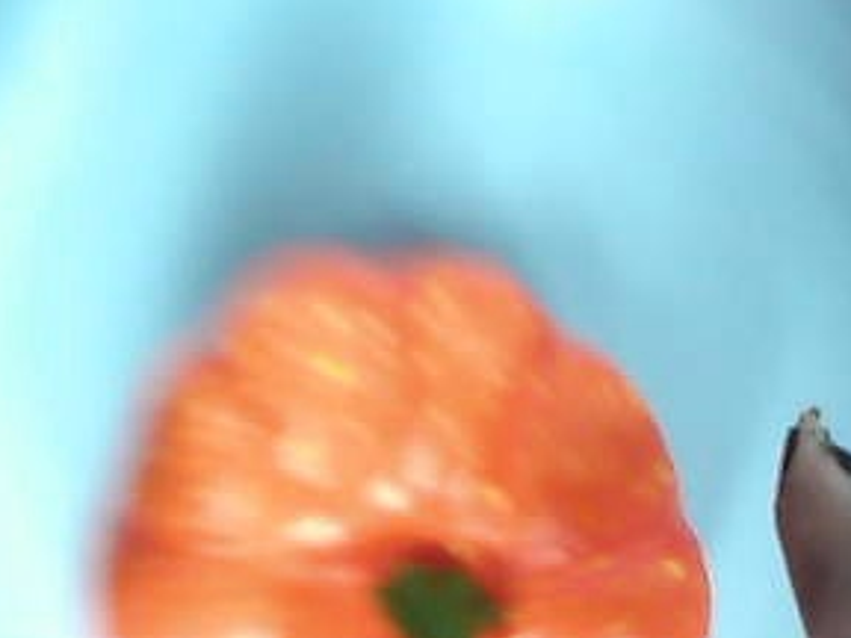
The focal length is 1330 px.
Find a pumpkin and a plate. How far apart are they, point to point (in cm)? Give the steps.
Pumpkin: pixel (388, 539), depth ≈ 15.0 cm
Plate: pixel (388, 7), depth ≈ 21.4 cm
Difference in the image plane ≈ 7.0 cm
Depth difference = 21.4 − 15.0 = 6.4 cm
Straight-line distance = √(difference in the image plane² + depth difference²) = √(7.0² + 6.4²) = 9.5 cm
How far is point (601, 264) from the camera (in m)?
0.209
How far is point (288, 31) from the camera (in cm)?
21.5
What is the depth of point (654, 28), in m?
0.209
